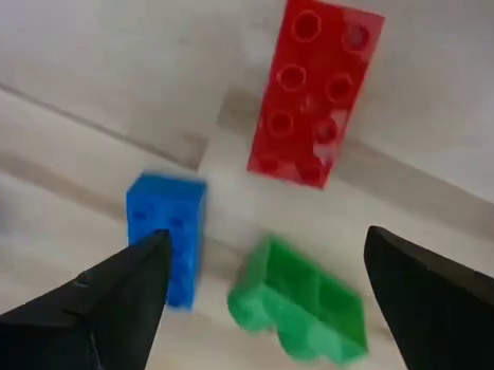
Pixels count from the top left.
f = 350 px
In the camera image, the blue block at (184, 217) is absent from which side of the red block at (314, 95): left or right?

Right

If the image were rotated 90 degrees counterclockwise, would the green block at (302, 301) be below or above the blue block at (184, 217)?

Above

